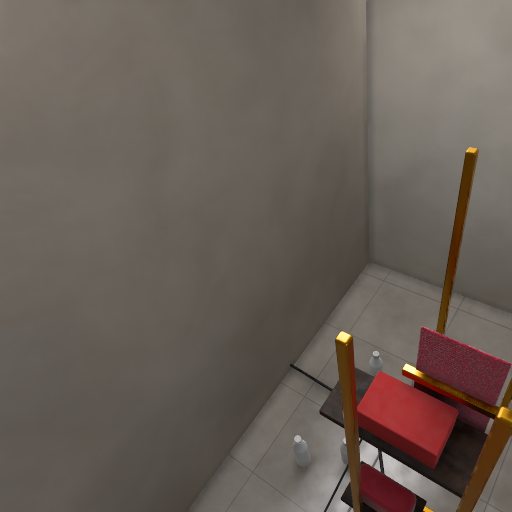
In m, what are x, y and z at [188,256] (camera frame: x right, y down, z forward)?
(-0.221, 0.002, 1.480)

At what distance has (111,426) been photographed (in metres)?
1.455

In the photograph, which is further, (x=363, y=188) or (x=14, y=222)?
(x=363, y=188)

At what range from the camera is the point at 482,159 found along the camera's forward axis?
1.974 meters

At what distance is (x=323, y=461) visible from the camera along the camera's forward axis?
6.893ft

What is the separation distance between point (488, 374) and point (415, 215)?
4.929 ft

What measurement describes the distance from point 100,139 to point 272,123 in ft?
2.305

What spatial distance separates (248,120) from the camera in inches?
58.81

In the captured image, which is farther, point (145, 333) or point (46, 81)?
point (145, 333)

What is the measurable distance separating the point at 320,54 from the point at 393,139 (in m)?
0.673

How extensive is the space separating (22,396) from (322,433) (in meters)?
1.479

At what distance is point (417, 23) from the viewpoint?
176.6 centimetres

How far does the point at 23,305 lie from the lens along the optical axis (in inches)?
41.98

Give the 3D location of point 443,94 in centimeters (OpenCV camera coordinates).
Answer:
(78.5, -67.6, 188.9)

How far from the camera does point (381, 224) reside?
261.5cm

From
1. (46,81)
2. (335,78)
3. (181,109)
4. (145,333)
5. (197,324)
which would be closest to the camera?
(46,81)

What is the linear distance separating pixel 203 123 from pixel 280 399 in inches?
61.31

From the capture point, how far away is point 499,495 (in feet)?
6.160

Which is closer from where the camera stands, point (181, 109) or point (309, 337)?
point (181, 109)

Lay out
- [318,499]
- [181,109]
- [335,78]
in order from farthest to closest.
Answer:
1. [318,499]
2. [335,78]
3. [181,109]

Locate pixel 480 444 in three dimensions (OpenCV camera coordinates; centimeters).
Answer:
(58.1, 48.8, 116.9)

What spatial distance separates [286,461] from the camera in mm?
2132

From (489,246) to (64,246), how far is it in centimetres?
200.0
